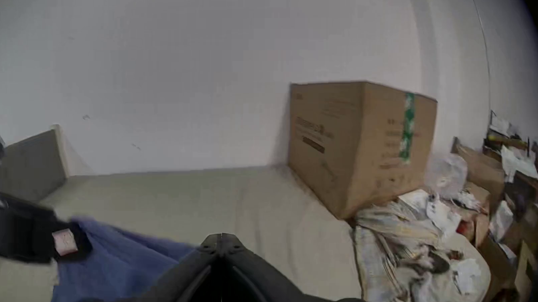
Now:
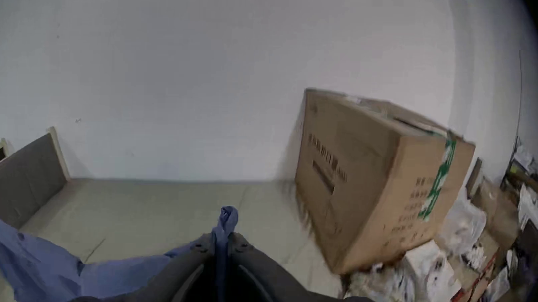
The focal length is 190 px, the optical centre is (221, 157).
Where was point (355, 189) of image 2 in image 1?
[341, 139]
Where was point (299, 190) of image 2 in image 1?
[293, 169]
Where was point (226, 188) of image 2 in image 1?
[227, 173]
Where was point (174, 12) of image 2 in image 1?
[180, 21]
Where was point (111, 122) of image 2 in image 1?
[118, 117]
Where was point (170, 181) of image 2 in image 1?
[172, 172]
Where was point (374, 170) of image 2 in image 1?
[352, 116]
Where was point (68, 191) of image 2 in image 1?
[69, 189]
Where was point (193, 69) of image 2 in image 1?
[196, 68]
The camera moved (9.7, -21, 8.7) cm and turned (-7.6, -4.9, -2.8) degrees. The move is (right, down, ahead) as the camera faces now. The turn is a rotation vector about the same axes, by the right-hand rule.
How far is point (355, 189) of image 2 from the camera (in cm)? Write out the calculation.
In image 1: (341, 139)
Lens distortion: too large to triangulate
Estimated depth ≈ 45.6 cm
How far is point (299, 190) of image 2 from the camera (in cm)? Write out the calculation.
In image 1: (293, 169)
Lens distortion: small
Without the rotation = (293, 169) rotated by (7.6, 4.9, 2.8) degrees = (312, 148)
Shift in y = 148 − 190 = -42 px
Pixels from centre = 148 − 157 = -9 px
Depth = (focal length × move down − pixels from centre × move ahead) / shift = (190 × (-21) − (-9) × 8.7) / (-42) = (-3990 − (-78.3)) / (-42) = -3911.7 / (-42) = 93.1 cm
